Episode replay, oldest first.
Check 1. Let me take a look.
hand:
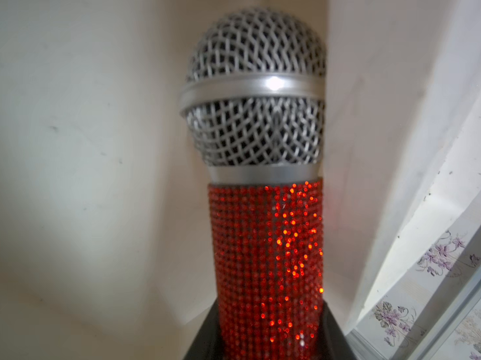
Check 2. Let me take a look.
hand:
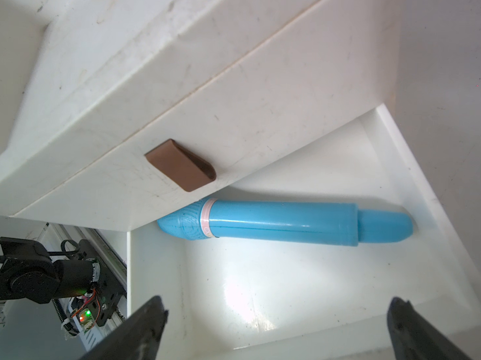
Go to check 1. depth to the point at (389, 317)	53 cm
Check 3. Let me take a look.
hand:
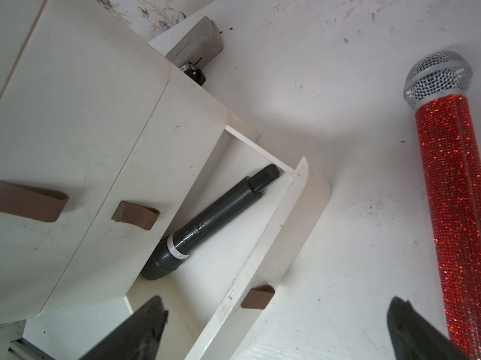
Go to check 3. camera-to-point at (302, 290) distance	24 cm
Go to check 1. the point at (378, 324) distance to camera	55 cm
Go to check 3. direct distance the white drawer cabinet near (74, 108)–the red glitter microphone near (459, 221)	29 cm
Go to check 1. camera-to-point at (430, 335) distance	44 cm
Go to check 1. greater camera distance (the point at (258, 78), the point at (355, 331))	the point at (355, 331)
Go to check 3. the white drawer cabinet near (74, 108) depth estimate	18 cm
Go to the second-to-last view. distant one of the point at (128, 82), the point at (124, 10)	the point at (124, 10)
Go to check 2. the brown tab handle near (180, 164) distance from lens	13 cm
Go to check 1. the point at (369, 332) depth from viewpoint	57 cm
